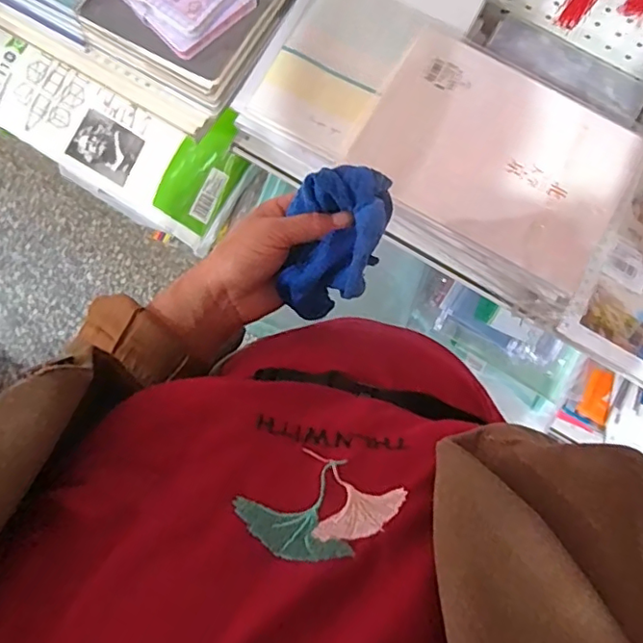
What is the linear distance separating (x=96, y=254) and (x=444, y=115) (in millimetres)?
1165

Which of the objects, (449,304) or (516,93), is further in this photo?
(449,304)

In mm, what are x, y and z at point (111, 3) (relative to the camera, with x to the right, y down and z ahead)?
(-237, -361, 605)

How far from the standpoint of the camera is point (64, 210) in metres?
1.481

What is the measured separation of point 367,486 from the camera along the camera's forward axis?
0.878ft

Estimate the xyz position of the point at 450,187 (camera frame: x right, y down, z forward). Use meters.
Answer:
(0.126, -0.132, 0.532)

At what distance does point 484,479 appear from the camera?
0.775 feet

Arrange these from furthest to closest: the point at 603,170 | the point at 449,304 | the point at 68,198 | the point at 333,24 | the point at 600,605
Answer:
the point at 68,198 → the point at 449,304 → the point at 333,24 → the point at 603,170 → the point at 600,605

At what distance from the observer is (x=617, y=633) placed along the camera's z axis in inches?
7.60

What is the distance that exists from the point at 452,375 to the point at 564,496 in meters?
0.195

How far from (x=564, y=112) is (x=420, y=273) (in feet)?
1.092

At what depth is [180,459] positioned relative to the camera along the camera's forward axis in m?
0.271

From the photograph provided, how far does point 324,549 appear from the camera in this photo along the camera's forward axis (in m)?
0.239

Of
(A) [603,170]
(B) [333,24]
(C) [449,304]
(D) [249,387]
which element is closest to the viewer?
(D) [249,387]

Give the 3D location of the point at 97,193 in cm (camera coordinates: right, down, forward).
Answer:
(-35.8, -21.0, 90.8)

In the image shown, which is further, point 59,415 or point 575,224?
point 575,224

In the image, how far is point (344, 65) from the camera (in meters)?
0.605

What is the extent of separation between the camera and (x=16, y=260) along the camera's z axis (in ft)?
4.815

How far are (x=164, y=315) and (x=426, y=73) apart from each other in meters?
0.354

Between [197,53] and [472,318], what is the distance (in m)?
0.510

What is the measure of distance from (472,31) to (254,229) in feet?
1.360

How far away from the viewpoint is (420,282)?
0.820m

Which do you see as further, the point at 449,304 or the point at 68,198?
the point at 68,198
